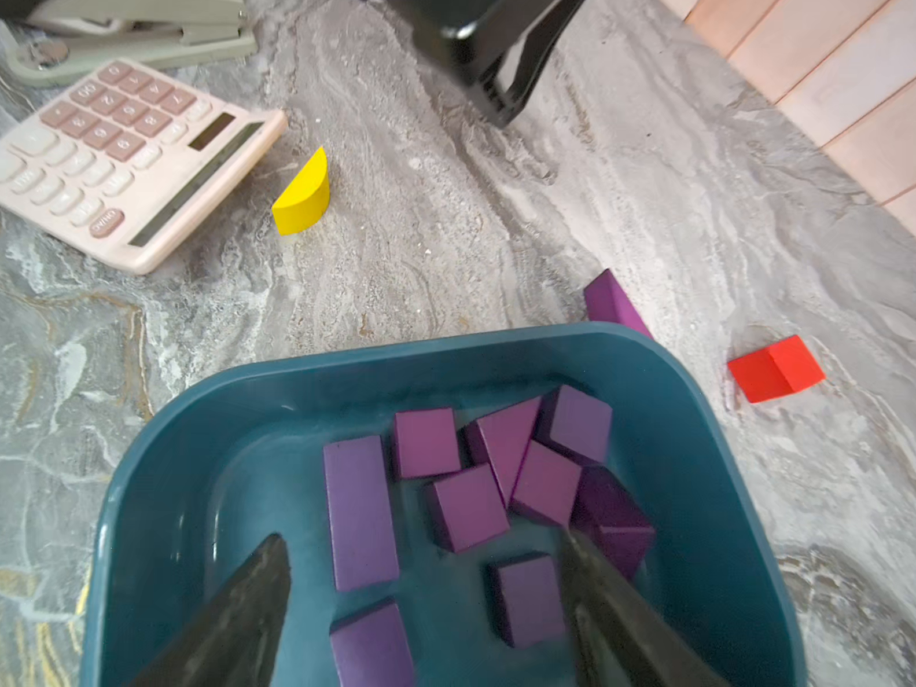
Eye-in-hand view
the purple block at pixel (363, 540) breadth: 2.8 cm.
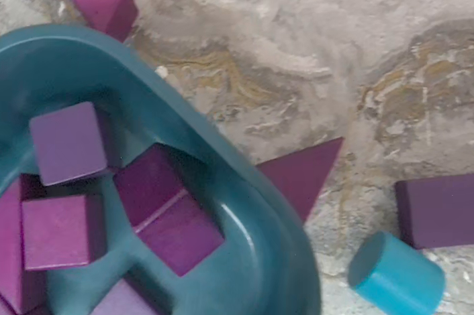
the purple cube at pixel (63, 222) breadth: 3.5 cm.
